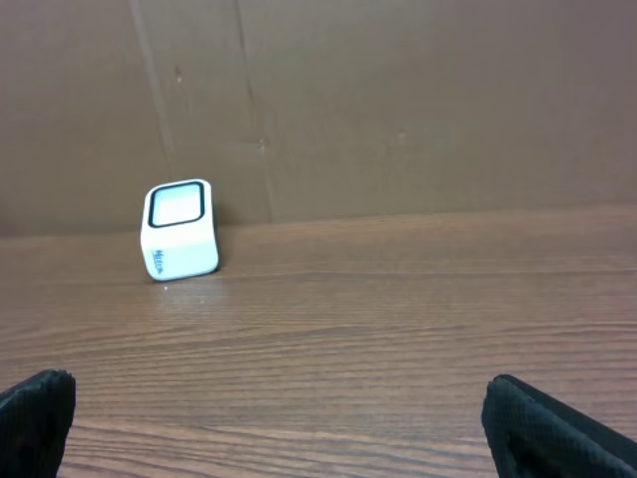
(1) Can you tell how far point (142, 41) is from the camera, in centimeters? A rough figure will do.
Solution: Looks like 56 centimeters.
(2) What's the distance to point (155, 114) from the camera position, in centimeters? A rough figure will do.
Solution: Its depth is about 61 centimeters.
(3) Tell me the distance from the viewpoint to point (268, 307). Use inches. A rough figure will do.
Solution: Approximately 18 inches.
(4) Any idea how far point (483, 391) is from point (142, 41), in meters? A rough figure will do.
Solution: Approximately 0.57 meters.
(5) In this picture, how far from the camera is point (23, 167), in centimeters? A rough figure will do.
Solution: Depth: 67 centimeters.
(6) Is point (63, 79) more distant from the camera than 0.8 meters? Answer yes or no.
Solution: no
